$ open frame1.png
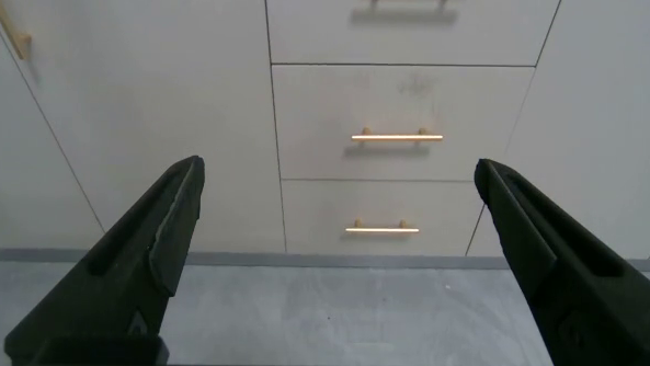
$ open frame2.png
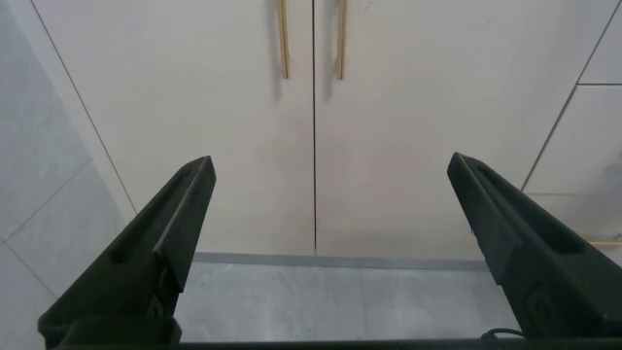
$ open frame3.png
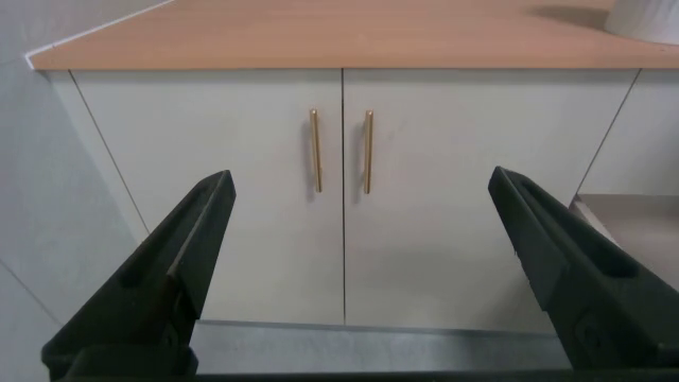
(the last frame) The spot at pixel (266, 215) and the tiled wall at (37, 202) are 13 in apart.
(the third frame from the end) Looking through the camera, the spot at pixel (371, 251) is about 33 in away.
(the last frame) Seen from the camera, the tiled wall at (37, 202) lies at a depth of 19 in.
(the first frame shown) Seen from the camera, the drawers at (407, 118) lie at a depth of 24 in.
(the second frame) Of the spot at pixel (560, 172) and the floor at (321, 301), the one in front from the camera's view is the spot at pixel (560, 172).
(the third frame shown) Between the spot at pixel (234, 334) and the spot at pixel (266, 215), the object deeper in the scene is the spot at pixel (234, 334).
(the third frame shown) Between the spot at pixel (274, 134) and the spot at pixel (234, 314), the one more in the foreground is the spot at pixel (274, 134).
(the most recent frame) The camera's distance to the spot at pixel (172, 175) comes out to 23 in.
